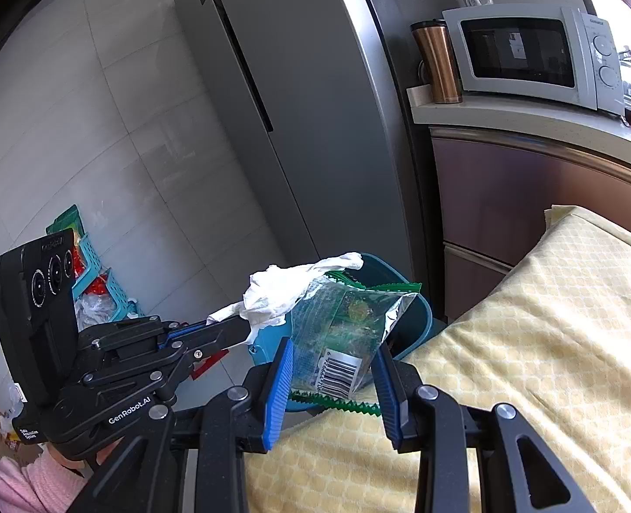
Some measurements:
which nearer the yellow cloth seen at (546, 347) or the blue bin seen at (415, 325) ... yellow cloth
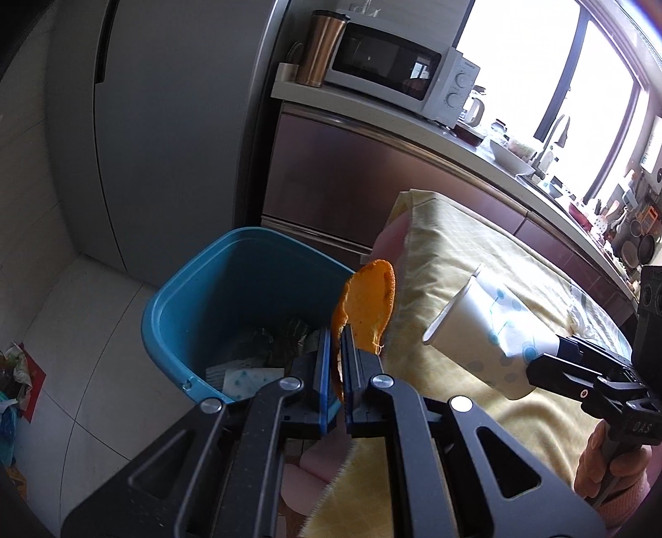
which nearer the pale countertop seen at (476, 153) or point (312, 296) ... point (312, 296)
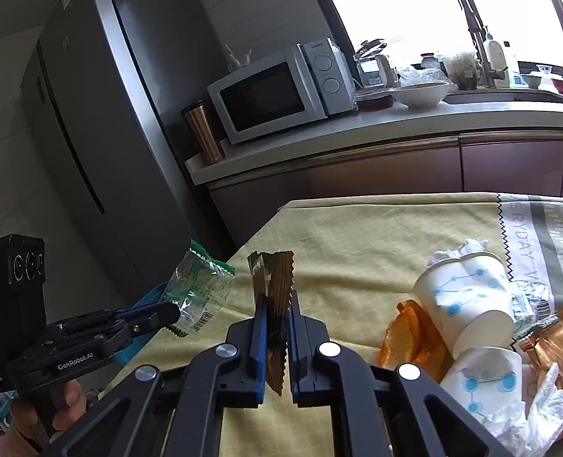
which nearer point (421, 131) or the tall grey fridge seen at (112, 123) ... point (421, 131)
